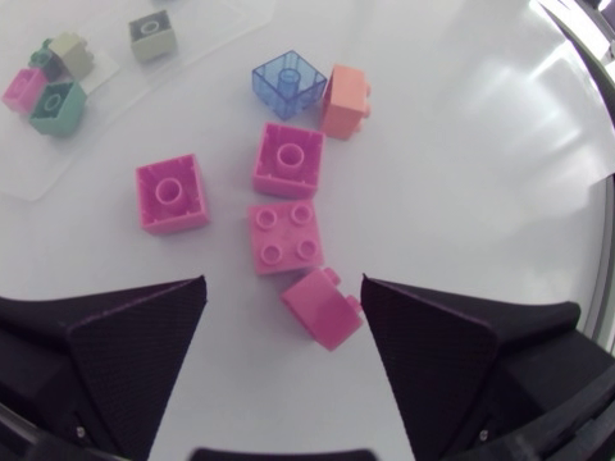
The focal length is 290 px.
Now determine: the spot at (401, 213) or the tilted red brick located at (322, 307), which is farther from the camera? The spot at (401, 213)
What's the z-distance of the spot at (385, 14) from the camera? Around 0.210 metres
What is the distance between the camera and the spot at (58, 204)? Around 0.129 metres
